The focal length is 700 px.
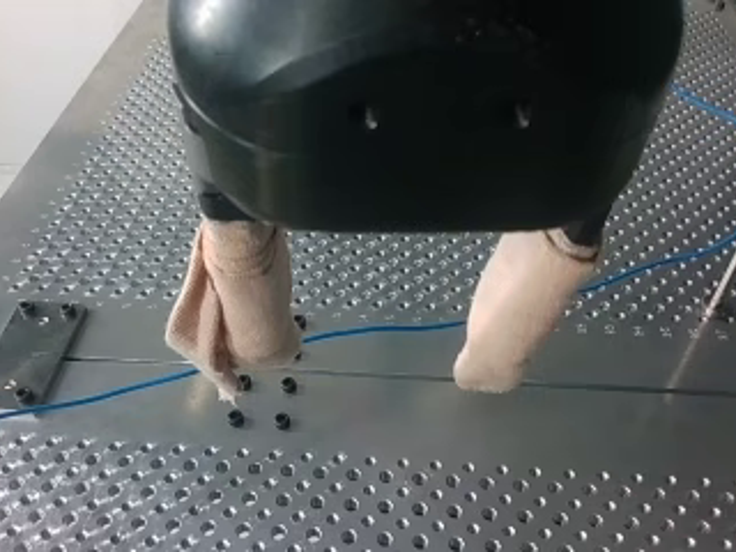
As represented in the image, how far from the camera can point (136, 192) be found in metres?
0.631

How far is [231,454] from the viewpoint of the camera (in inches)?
16.85

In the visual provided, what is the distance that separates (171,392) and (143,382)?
22mm

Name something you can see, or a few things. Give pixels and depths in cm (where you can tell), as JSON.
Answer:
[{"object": "blue cable", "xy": [369, 330]}, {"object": "bolted metal plate", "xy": [24, 355], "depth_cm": 47.9}]

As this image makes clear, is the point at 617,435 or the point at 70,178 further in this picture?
the point at 70,178

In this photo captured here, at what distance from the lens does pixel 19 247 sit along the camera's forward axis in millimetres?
570

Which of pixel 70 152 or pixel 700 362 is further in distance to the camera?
pixel 70 152

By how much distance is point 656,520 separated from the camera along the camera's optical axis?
402 millimetres

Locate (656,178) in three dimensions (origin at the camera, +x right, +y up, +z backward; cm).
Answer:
(26.7, 9.0, -66.3)

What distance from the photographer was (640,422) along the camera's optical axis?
1.490 feet

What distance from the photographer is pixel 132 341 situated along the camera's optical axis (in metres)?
0.497

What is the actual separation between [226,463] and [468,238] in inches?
11.10

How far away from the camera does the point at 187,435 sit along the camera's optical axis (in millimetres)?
437

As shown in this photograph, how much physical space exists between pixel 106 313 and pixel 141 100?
1.070ft

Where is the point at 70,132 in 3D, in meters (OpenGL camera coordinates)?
(-0.300, 0.145, -0.703)

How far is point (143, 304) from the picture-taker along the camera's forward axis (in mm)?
525

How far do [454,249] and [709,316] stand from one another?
19.6cm

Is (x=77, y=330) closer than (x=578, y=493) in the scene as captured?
No
